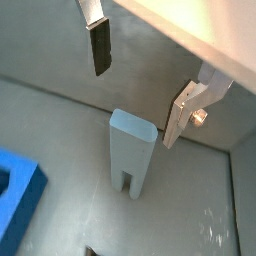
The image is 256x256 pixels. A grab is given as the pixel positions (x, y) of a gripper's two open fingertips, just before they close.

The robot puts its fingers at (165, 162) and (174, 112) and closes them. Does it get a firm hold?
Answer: No

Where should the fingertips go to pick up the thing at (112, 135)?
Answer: [[108, 121], [162, 159]]

